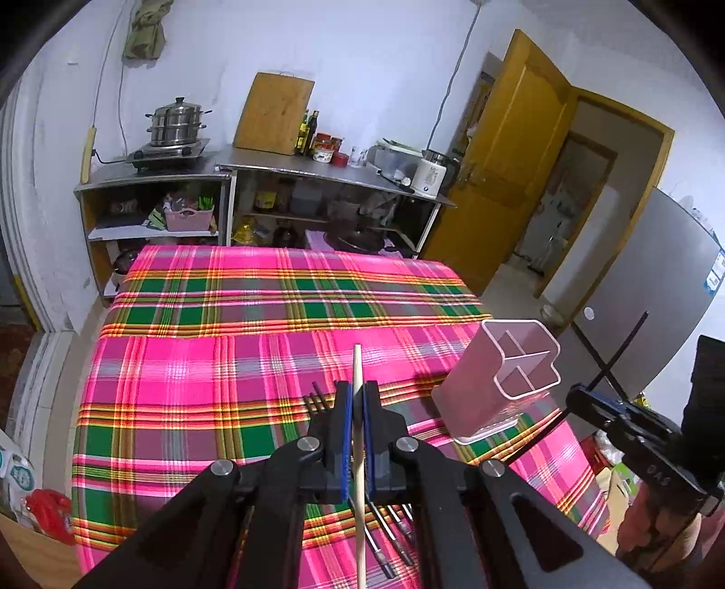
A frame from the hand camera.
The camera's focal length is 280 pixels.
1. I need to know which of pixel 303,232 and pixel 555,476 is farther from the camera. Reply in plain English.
Looks like pixel 303,232.
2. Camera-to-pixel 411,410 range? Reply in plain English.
I'd say 356 millimetres.
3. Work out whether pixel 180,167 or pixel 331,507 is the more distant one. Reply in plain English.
Pixel 180,167, it's more distant.
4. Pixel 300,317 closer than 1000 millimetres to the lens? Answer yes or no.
yes
